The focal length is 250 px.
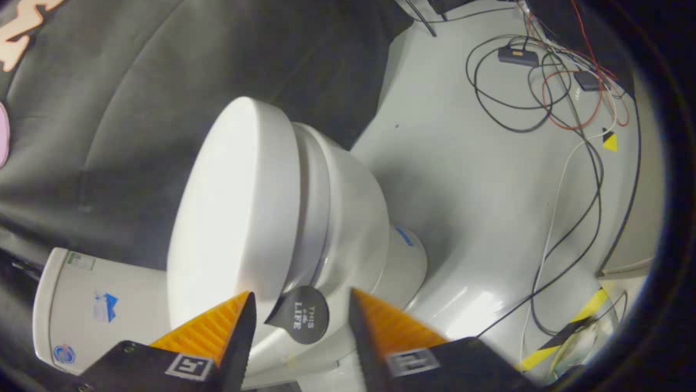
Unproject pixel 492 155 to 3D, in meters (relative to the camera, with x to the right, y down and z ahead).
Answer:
(0.353, -0.110, 0.539)

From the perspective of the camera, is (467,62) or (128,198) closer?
(128,198)

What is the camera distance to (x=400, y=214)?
2.189 ft

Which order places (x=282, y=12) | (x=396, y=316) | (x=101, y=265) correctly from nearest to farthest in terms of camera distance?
1. (x=396, y=316)
2. (x=101, y=265)
3. (x=282, y=12)

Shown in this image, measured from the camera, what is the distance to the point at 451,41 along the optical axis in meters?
0.697

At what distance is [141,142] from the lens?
0.468 metres

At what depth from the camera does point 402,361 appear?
0.067 m

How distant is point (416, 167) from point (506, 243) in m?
0.338

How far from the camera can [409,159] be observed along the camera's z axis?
70.3 centimetres

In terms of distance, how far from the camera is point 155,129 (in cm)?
47.2

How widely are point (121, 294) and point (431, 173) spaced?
30.99 inches

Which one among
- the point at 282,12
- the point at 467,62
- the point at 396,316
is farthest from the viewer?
the point at 467,62

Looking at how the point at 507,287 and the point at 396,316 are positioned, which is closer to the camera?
the point at 396,316

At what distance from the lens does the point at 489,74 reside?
0.568 meters

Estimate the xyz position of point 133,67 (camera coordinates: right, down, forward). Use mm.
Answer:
(-467, -350, 349)

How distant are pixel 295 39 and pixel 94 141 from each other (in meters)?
0.605

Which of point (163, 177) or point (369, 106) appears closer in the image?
point (163, 177)

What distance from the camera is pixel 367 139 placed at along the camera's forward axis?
0.850 m

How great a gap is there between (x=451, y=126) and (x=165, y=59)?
75.0cm

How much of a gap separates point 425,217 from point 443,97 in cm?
41.5

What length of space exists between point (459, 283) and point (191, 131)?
0.760m

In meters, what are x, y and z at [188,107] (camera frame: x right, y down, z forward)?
(-0.374, -0.253, 0.491)

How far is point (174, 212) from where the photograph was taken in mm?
637
